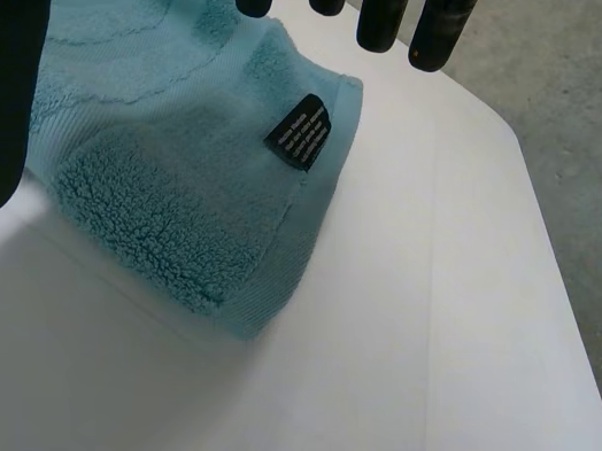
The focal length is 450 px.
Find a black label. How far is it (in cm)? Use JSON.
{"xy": [298, 130], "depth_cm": 23.7}
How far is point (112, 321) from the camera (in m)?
0.142
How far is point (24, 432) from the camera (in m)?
0.113
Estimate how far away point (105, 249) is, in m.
0.156
